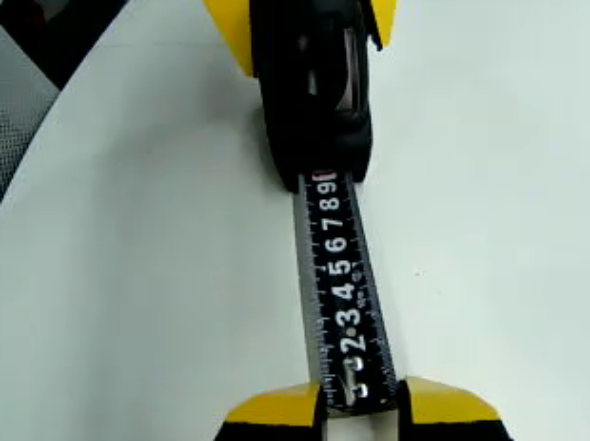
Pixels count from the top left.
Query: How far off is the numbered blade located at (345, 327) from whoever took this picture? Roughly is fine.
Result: 5 inches
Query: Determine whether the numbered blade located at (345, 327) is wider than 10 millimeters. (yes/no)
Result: Yes
